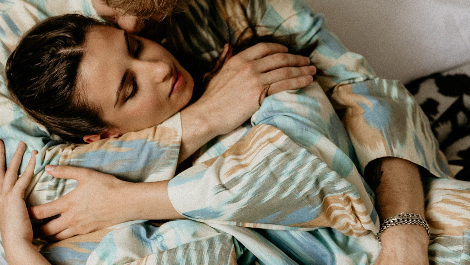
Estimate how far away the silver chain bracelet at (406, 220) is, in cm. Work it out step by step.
Edges: (377, 234), (430, 233)
Physical size ≈ 7.0 cm
Size in the image = √((430 − 377)² + (234 − 233)²) = 53 px
Focal length ≈ 1050 px
Depth = focal length × physical size / size in the image = 1050 × 7.0 / 53 = 138.7 cm
